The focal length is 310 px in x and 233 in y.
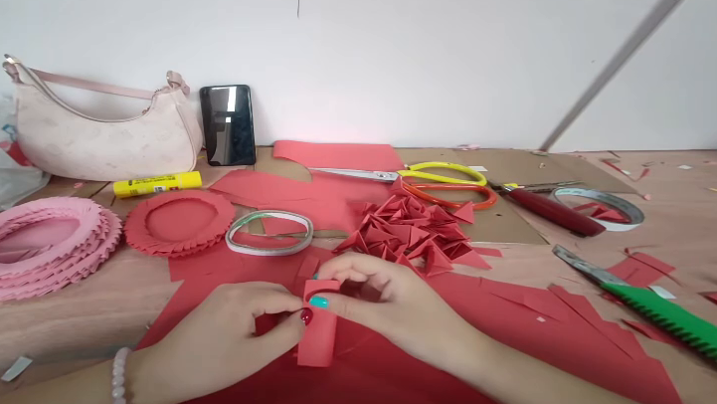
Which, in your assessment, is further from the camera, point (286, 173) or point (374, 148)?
point (374, 148)

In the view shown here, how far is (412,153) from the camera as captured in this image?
55.1 cm

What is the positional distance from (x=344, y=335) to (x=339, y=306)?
0.167 ft

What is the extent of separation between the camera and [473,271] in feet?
1.214

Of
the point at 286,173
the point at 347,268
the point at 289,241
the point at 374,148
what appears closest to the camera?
the point at 347,268

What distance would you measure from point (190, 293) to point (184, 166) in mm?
220

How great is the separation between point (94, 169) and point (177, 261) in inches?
8.81

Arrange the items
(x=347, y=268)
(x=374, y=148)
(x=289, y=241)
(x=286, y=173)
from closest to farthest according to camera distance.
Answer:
(x=347, y=268)
(x=289, y=241)
(x=286, y=173)
(x=374, y=148)

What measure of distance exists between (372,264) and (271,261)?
0.114 m

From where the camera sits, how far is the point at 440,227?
0.401 meters

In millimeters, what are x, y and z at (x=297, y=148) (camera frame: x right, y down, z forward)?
(-98, -118, 511)

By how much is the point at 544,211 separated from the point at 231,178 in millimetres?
393

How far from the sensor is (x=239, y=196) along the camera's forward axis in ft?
1.300

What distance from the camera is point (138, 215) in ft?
1.051

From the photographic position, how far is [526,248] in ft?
1.366

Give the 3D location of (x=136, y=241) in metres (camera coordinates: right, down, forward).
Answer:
(-0.228, 0.061, 0.288)

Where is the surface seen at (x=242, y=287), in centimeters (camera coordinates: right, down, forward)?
(-8.4, 8.4, 23.0)

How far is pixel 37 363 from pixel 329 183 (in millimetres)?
371

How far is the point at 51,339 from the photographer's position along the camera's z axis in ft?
0.708

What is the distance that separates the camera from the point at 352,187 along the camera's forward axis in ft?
1.450

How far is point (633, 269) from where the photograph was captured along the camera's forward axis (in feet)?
1.377
